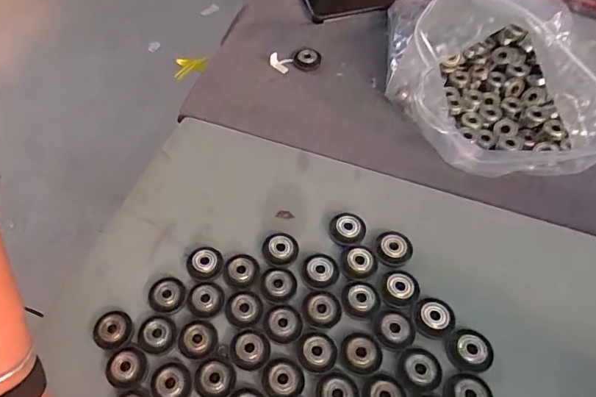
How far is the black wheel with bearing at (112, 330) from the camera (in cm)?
38.1
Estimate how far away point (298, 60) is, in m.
0.537
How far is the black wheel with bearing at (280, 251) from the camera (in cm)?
41.0
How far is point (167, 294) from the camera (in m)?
0.392
